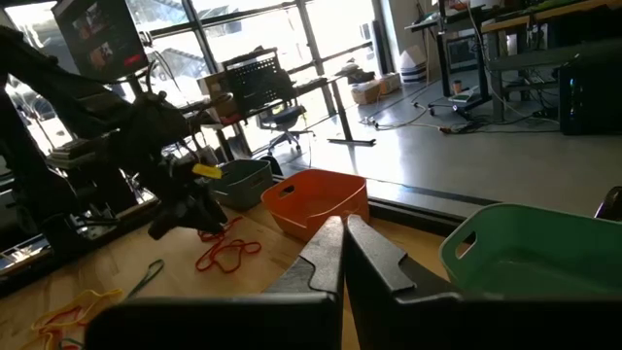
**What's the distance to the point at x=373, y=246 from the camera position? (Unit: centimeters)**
7.8 cm.

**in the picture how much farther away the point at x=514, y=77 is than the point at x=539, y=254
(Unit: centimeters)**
274.2 cm.

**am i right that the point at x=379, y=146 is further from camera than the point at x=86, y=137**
Yep.

